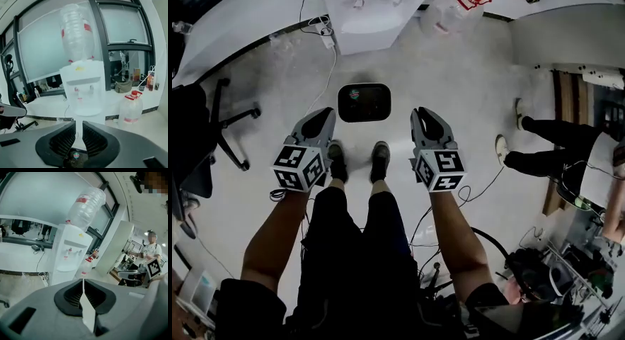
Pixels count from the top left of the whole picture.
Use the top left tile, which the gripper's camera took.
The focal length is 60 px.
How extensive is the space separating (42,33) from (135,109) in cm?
175.7

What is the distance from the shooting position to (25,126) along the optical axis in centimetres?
68.4

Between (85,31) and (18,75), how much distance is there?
1.717 metres

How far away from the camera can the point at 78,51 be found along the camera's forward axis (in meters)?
0.425

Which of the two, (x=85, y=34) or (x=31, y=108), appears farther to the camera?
(x=31, y=108)

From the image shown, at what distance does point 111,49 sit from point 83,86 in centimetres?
79.5

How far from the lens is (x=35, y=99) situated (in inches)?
44.39

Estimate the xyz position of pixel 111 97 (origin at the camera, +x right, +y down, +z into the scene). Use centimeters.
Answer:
(38.8, 18.5, 86.0)

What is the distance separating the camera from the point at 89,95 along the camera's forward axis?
19.09 inches

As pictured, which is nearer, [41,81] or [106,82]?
[106,82]

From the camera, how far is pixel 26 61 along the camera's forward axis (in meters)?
1.039

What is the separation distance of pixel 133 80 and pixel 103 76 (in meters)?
1.210

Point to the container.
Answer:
(75, 156)

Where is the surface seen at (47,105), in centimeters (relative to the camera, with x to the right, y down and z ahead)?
(-58.2, 34.8, 90.6)

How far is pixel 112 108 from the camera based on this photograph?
83.0 cm

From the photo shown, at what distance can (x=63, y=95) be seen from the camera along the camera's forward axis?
1036 millimetres

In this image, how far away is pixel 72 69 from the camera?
410 mm

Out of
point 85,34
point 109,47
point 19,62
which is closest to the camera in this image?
point 85,34

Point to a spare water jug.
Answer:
[132, 108]

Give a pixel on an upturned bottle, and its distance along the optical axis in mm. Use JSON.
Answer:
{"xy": [76, 32], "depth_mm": 376}
